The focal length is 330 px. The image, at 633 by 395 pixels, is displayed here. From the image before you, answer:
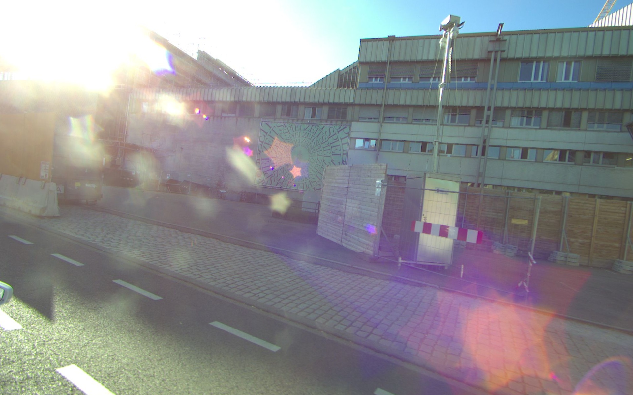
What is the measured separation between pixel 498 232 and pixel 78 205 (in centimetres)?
1706

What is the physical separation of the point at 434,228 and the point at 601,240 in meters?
9.63

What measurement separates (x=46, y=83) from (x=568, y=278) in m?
59.2

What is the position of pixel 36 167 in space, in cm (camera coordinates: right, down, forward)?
(-873, -118, 1009)

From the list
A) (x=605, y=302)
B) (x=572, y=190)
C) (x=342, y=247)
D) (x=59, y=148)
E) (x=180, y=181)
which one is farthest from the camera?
(x=180, y=181)

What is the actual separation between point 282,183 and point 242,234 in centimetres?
2198

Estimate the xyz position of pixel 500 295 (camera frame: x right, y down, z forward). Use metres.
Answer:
(3.69, 1.74, 6.55)

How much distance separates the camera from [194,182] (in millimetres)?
32268

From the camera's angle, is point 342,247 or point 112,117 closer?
point 342,247

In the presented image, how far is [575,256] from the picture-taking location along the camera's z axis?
470 inches

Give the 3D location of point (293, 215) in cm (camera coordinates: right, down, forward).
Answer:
(-126, 44, 1673)

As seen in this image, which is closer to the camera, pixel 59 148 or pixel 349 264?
pixel 349 264

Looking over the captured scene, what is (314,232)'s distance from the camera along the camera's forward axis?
12.6 meters

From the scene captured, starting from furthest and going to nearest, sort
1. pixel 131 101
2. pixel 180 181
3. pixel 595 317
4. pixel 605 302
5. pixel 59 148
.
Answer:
1. pixel 131 101
2. pixel 180 181
3. pixel 59 148
4. pixel 605 302
5. pixel 595 317

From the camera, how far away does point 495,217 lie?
1352 cm

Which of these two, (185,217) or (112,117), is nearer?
(185,217)

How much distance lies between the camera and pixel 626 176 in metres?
22.8

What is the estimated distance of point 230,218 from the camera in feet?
46.2

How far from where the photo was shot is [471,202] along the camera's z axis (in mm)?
13810

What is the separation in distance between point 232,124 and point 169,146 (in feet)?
28.3

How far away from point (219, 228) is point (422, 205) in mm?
6687

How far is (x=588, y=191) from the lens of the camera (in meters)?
23.6

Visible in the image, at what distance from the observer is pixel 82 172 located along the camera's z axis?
43.1ft
